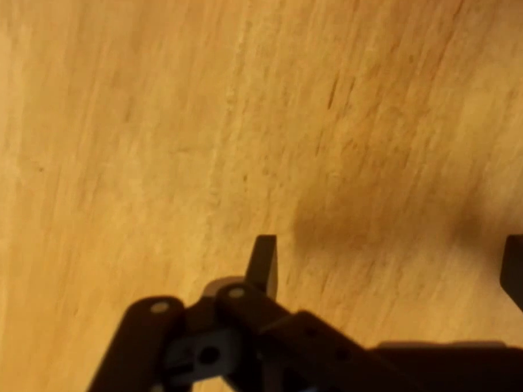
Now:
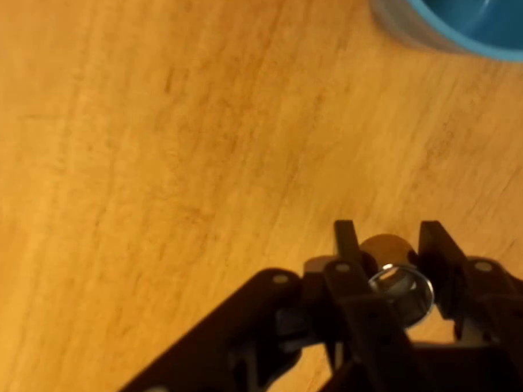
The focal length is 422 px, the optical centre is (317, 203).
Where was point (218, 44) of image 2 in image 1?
[388, 43]
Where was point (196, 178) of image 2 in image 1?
[363, 200]
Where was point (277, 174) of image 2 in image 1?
[457, 187]
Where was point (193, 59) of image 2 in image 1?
[359, 64]
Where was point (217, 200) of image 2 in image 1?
[388, 222]
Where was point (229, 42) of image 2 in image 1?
[402, 40]
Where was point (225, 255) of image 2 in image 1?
[397, 282]
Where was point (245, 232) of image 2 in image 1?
[420, 256]
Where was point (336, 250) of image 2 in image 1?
on the gripper
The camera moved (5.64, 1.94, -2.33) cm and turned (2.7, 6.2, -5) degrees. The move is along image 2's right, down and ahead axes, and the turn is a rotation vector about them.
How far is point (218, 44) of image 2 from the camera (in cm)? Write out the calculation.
In image 1: (388, 43)
Lens distortion: small
Without the rotation = (388, 43) rotated by (-2.7, -6.2, 5) degrees = (353, 72)
Shift in x = 353 - 218 = 135 px
Pixels from centre = 353 - 317 = 36 px
Depth = (focal length × move right - pixels from centre × move ahead) / shift = (422 × 5.64 - 36 × (-2.33)) / 135 = (2380.08 - (-83.88)) / 135 = 2463.96 / 135 = 18.3 cm
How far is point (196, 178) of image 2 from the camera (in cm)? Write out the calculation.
In image 1: (363, 200)
Lens distortion: small
Without the rotation = (363, 200) rotated by (-2.7, -6.2, 5) degrees = (316, 222)
Shift in x = 316 - 196 = 120 px
Pixels from centre = 316 - 317 = -1 px
Depth = (focal length × move right - pixels from centre × move ahead) / shift = (422 × 5.64 - (-1) × (-2.33)) / 120 = (2380.08 - 2.33) / 120 = 2377.75 / 120 = 19.8 cm
